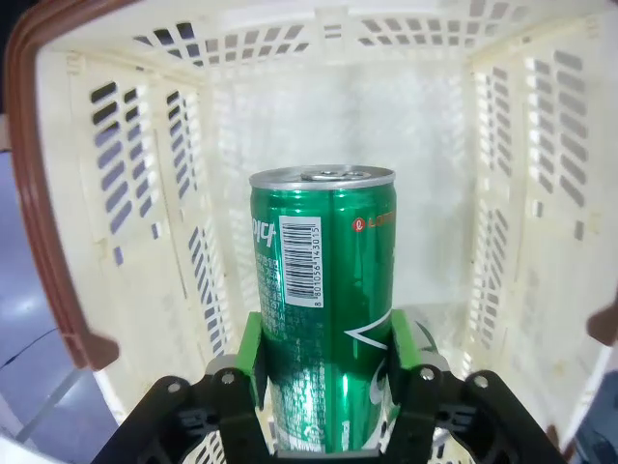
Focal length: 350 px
depth at the green can at (323,309): 111 mm
the point at (484,314)/the point at (175,184) farther from lens: the point at (484,314)
measured depth of the point at (194,122): 268 mm
the point at (548,275) z-depth: 168 mm
the point at (599,267) depth from viewpoint: 119 mm
depth reading for the point at (291,103): 276 mm
distance between the point at (548,275) and the green can at (323,309): 146 mm
the point at (257,142) distance from lens: 289 mm
